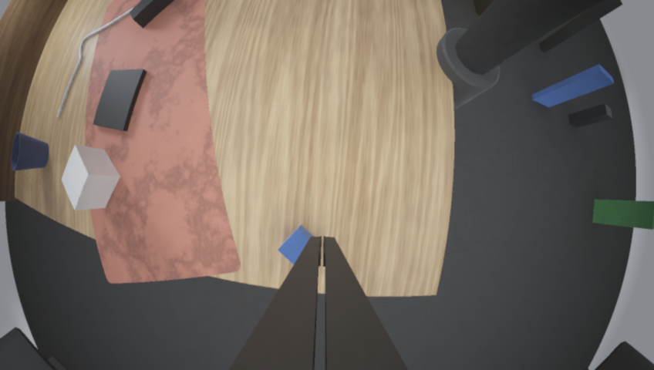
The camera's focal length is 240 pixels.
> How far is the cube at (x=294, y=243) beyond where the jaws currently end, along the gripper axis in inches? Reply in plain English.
2.9 inches from the fingertips.
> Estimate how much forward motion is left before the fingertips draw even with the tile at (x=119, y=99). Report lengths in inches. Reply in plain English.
4.8 inches.
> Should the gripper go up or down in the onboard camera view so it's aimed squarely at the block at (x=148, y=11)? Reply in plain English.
Head up to aim at the block at (x=148, y=11).
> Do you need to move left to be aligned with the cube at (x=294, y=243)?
yes
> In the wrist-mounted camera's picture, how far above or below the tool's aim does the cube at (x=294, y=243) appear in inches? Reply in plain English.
Jog 1.3 inches down.
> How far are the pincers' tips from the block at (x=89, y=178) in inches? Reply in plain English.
11.3 inches, roughly.
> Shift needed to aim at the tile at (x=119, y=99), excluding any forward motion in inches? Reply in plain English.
Translate 11.5 inches left and 5.4 inches up.
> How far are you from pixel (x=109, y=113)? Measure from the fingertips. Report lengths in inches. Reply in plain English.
About 13.8 inches from pixel (x=109, y=113).
